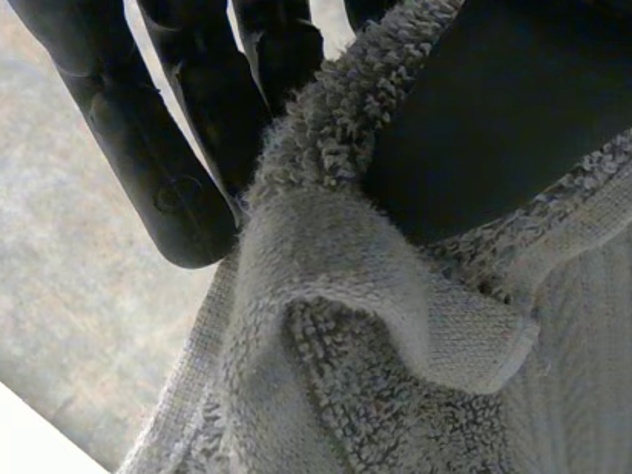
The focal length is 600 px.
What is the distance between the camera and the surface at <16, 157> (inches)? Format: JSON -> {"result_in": 25.1}
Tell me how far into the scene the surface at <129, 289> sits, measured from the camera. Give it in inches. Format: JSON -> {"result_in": 26.6}
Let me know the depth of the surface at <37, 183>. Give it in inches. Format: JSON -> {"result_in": 25.3}
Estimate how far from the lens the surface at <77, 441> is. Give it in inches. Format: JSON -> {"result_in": 26.9}
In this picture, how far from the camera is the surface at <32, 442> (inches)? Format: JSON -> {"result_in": 24.2}
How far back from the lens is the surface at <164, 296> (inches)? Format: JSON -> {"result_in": 26.9}
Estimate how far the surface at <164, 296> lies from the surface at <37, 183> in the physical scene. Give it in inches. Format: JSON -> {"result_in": 6.9}
